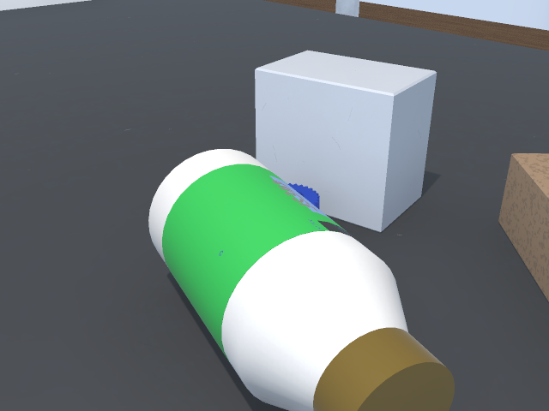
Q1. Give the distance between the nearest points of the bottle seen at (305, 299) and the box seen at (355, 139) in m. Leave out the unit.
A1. 0.039

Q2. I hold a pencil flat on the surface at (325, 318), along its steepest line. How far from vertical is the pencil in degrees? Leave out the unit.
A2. 52

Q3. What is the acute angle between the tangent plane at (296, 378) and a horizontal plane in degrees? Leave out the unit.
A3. 80

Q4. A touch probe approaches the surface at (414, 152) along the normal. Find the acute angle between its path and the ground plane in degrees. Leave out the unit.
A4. 0

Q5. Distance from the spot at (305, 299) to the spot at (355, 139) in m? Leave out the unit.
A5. 0.116

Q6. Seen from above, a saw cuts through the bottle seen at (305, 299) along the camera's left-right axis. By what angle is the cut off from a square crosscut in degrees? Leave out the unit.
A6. 27

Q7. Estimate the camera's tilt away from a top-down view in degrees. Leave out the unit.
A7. 62

